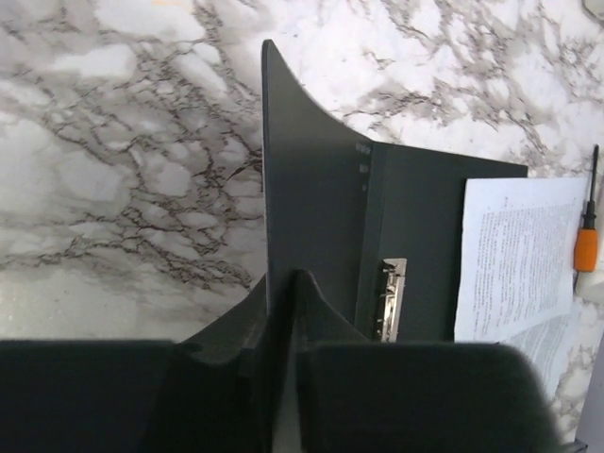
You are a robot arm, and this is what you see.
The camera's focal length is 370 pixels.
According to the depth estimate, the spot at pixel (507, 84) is 15.6 inches from the camera.
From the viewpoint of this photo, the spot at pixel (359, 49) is 11.3 inches away.
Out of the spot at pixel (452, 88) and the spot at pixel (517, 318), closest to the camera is the spot at pixel (452, 88).
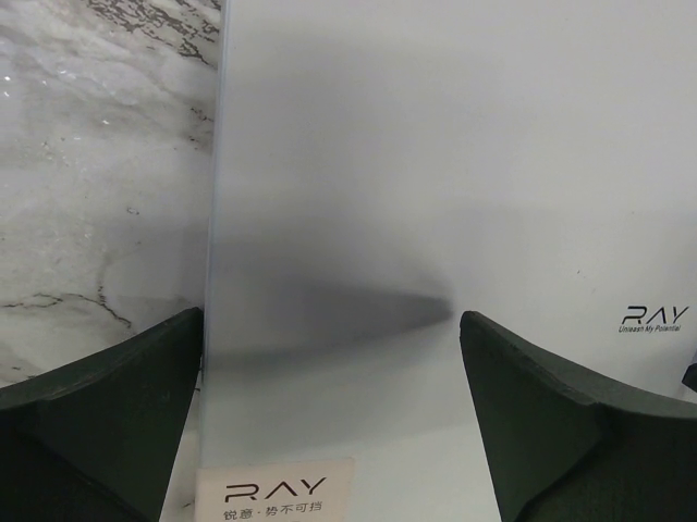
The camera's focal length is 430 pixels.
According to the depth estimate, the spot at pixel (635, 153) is 6.5 inches from the camera.
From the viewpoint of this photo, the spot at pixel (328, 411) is 6.4 inches away.
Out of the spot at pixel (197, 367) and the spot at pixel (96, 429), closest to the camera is the spot at pixel (96, 429).
